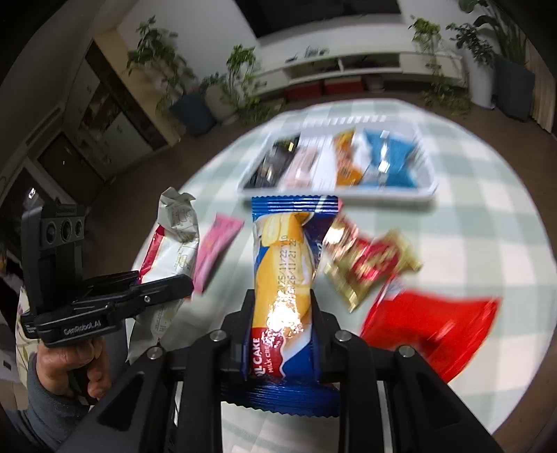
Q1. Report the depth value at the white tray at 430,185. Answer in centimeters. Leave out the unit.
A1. 18

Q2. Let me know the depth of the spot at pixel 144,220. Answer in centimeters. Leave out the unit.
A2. 163

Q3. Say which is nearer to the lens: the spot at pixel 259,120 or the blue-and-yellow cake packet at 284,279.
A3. blue-and-yellow cake packet at 284,279

